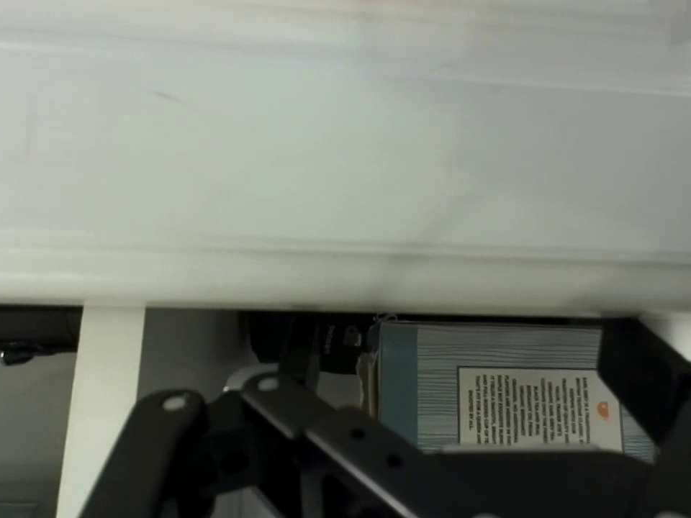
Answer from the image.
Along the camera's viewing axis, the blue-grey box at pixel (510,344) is 25 centimetres out.
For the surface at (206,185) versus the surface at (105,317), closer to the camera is the surface at (206,185).
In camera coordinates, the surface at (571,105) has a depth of 14 centimetres.
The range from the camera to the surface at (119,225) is 13 centimetres.
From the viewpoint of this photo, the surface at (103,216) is 13 centimetres away.
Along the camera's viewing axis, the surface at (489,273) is 13 centimetres out.
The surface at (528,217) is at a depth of 13 centimetres.
